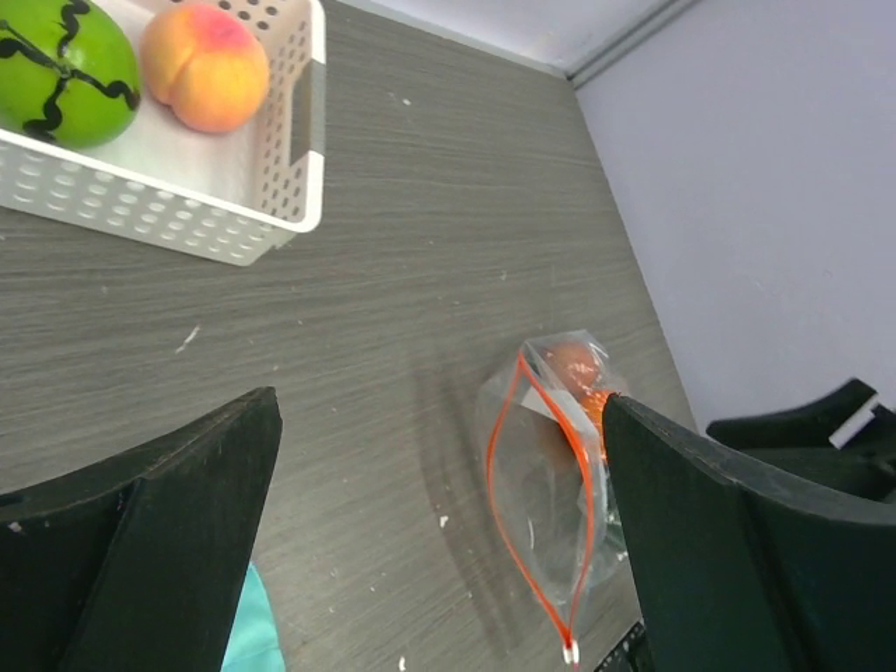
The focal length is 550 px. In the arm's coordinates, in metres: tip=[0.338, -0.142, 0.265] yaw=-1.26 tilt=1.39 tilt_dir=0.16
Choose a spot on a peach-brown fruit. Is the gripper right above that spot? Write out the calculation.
Peach-brown fruit: pixel (203, 62)
Spot straight below the gripper: (171, 507)
Error right in the picture ≈ -0.059 m, ignoring height (the point only appears right of the landing spot because of the viewpoint)
Error up in the picture ≈ 0.262 m
Picture right, in the arm's axes = (cos(yaw), sin(yaw)) = (cos(-1.26), sin(-1.26)) = (0.306, -0.952)
Picture up, in the arm's axes = (-sin(yaw), cos(yaw)) = (0.952, 0.306)
Move = error right × picture right + error up × picture up = -0.059 × (0.306, -0.952) + 0.262 × (0.952, 0.306) = (0.231, 0.136) m
Goal = tip + move = (0.338, -0.142) + (0.231, 0.136) = (0.569, -0.006) m
Distance to move = √(0.231² + 0.136²) = 0.268 m
Lined up (within 0.02 m)? 0.268 ≥ 0.02, so no
